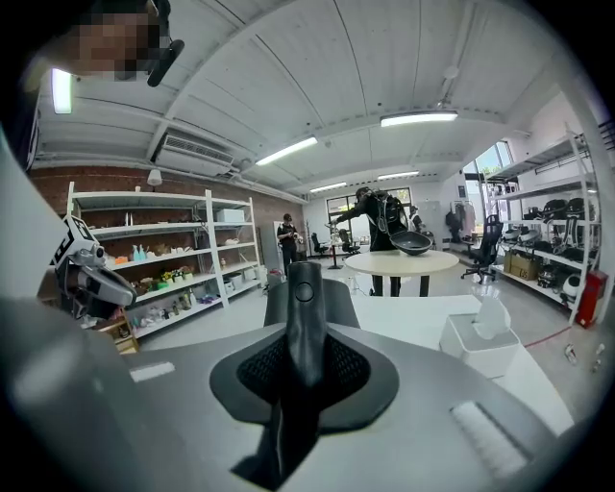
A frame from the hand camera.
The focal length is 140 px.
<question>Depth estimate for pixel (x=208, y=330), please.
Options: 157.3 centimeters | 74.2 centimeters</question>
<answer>157.3 centimeters</answer>
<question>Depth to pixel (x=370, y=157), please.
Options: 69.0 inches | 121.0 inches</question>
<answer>121.0 inches</answer>
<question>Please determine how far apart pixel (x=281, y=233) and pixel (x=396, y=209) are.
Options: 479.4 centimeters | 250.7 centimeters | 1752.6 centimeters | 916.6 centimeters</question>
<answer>250.7 centimeters</answer>
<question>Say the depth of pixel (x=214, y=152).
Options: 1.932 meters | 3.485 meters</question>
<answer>1.932 meters</answer>
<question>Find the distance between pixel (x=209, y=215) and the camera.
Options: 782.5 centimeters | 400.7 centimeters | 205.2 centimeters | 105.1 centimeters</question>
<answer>205.2 centimeters</answer>
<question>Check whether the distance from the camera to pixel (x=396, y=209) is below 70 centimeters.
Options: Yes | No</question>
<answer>No</answer>
